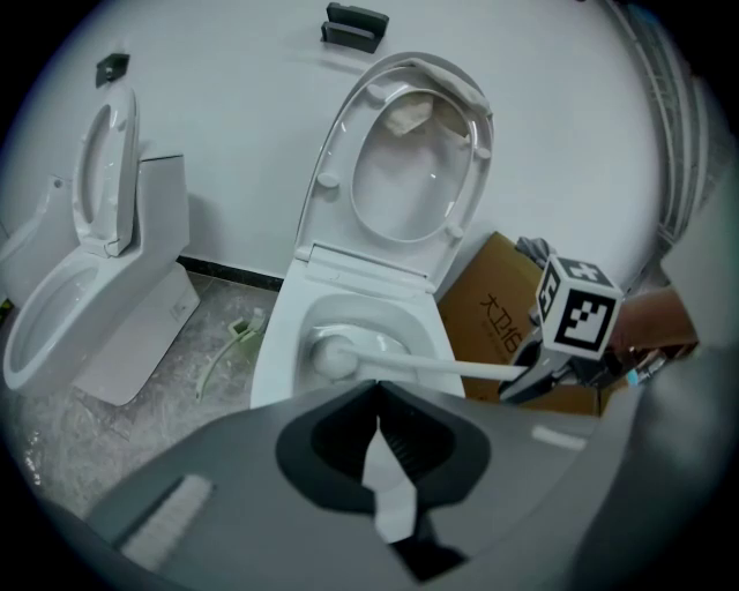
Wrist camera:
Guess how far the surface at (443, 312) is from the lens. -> roughly 0.893 m
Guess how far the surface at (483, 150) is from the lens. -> roughly 0.271 m
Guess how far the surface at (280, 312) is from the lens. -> roughly 0.270 m
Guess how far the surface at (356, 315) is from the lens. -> roughly 0.422 m
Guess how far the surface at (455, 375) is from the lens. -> roughly 0.302 m
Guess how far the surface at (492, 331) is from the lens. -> roughly 0.586 m
